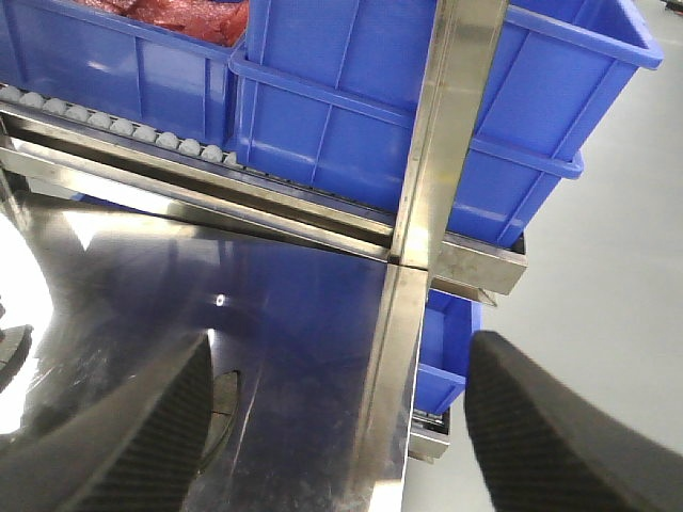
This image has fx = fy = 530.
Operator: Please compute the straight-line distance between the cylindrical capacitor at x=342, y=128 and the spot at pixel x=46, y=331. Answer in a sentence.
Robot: I can't tell, because I don't see any cylindrical capacitor.
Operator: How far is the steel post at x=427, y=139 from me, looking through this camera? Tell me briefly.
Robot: Around 59.5 cm.
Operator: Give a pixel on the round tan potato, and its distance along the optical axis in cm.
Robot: I can't find the round tan potato in this picture.
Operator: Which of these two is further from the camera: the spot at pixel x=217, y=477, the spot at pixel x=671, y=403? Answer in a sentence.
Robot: The spot at pixel x=671, y=403 is further away.
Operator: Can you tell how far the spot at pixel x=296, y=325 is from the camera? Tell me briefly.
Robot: About 63.6 cm.
